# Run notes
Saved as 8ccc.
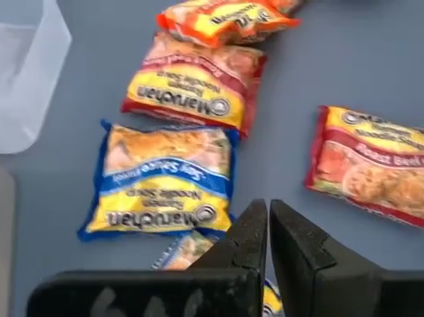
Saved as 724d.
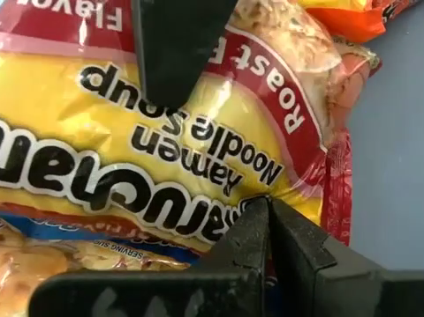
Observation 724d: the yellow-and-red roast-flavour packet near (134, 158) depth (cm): 8.3
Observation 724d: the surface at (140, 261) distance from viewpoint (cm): 9.8
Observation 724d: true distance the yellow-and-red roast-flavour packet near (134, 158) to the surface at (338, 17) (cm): 9.9
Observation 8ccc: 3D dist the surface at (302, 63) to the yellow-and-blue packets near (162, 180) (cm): 23.1
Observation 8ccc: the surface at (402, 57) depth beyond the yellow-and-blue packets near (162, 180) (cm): 9.0
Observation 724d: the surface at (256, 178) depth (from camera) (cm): 9.4
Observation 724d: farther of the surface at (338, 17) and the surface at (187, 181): surface at (338, 17)
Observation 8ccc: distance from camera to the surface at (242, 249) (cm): 6.6
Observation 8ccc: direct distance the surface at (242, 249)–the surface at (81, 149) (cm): 29.0
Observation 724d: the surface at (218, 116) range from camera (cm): 8.5
